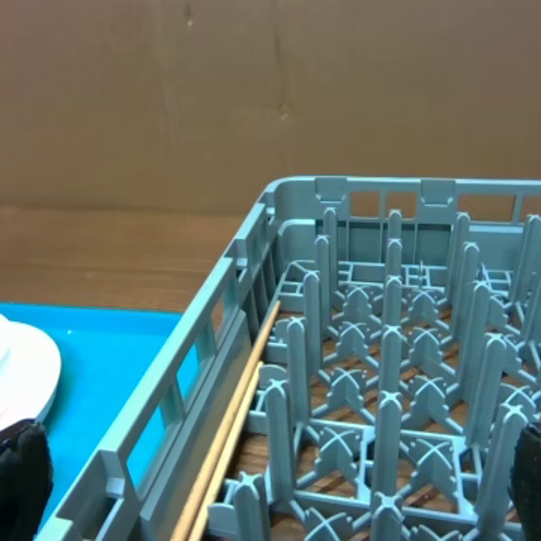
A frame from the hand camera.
1. Does aligning the hand with the dish rack at (502,302) involve moving right?
A) Yes
B) No
A)
2. Shift needed to aim at the wooden stick at (205,489), excluding any forward motion?
A) 2 inches to the left; 6 inches up
B) 2 inches to the left; 6 inches down
C) 2 inches to the right; 6 inches up
D) 2 inches to the right; 6 inches down
B)
3. After a 9 inches push forward along its pointing axis, is the end effector still shy of the dish rack at (502,302)?
A) No
B) Yes
B)
4. How far back from the lens is the wooden stick at (205,489)?
A) 21 inches
B) 31 inches
C) 15 inches
D) 10 inches
D)
